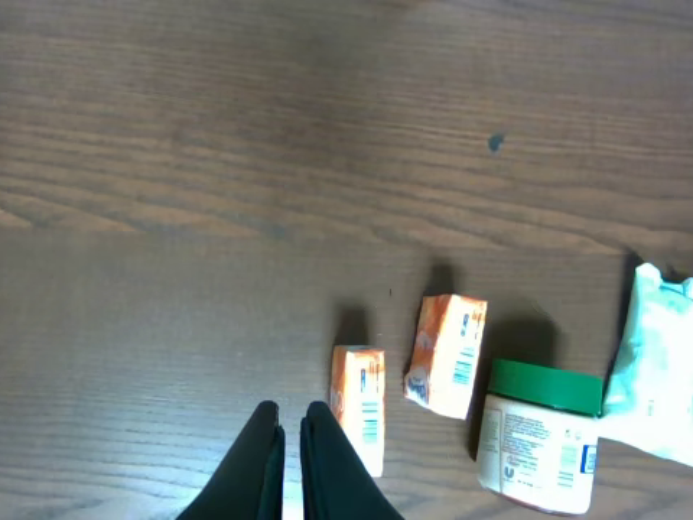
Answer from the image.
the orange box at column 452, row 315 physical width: 4.2 cm
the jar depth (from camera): 27.9 cm
